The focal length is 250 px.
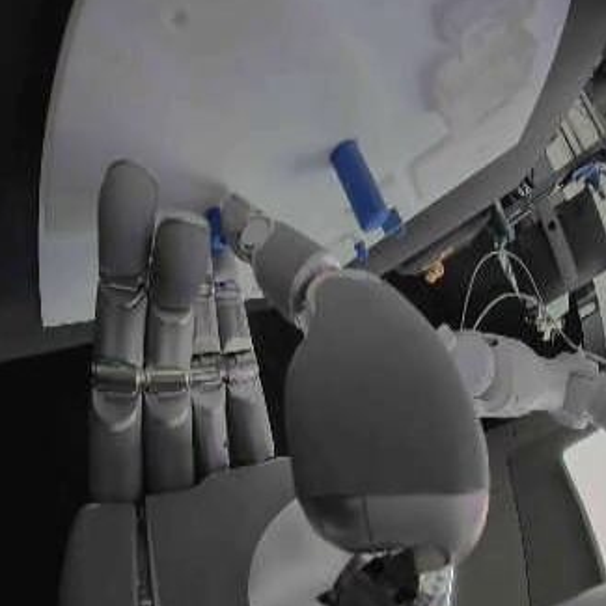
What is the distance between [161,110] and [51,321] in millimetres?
160

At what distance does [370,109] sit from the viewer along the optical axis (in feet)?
0.395

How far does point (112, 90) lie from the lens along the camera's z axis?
0.164 ft

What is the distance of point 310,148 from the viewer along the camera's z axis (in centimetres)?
12.7

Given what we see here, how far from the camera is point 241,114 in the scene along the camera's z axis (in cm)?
8.8

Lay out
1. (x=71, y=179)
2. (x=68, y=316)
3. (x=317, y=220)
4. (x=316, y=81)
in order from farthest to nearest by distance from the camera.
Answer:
(x=317, y=220), (x=68, y=316), (x=316, y=81), (x=71, y=179)

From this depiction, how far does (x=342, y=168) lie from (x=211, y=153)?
0.214ft

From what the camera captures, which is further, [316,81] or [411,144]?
[411,144]

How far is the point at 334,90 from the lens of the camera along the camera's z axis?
0.326ft

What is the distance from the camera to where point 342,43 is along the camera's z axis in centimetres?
7.9

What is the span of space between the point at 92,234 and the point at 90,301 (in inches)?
2.65

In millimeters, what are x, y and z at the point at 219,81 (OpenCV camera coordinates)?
(-27, -61, 70)

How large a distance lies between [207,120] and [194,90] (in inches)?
0.55

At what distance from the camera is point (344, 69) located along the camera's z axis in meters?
0.091

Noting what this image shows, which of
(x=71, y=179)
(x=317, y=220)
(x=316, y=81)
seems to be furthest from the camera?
(x=317, y=220)

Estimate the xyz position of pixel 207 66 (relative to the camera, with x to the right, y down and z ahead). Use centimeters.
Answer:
(-2.8, -6.1, 6.3)

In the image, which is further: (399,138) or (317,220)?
(317,220)

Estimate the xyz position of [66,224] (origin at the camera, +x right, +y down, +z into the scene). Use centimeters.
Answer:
(-10.2, -2.9, 7.6)

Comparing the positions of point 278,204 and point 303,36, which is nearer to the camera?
point 303,36

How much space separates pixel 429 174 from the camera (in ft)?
0.752

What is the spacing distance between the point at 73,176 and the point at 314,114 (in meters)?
0.104

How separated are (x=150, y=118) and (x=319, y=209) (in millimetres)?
147

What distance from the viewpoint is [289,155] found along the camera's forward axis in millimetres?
124
